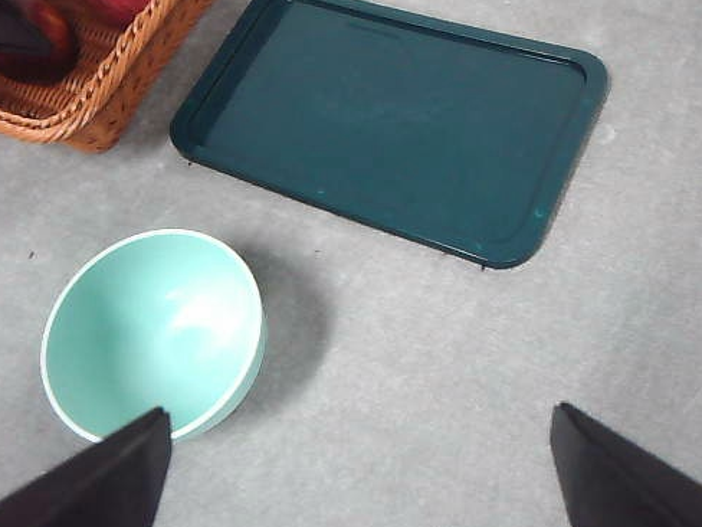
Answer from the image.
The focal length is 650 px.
sensor-to-teal ceramic bowl @ (x=154, y=334) distance:
0.400 metres
the teal ceramic bowl @ (x=154, y=334) to the point at (x=154, y=390) dist:
0.035 metres
the dark green rectangular tray @ (x=393, y=114) depth value:
0.438 metres
point-to-point distance the point at (x=649, y=203)–the point at (x=223, y=151):
0.275 metres
closer to viewer the point at (x=455, y=333) vs the point at (x=223, y=151):
the point at (x=455, y=333)
